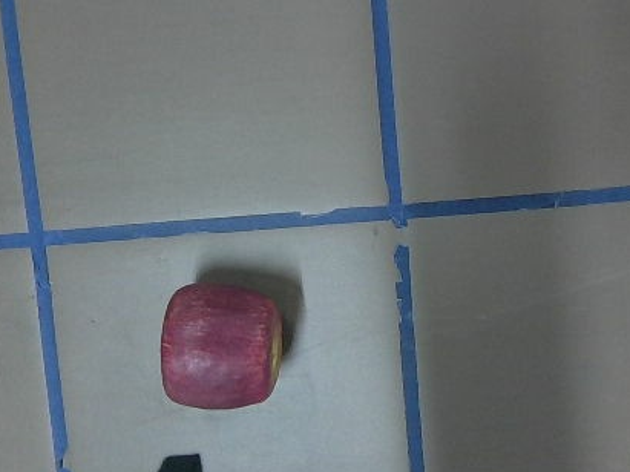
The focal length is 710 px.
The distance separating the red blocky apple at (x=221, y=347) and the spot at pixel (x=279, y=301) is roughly 68 mm.
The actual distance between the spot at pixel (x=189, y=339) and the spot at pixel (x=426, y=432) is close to 175 mm.
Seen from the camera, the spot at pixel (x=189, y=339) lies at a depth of 413 mm.
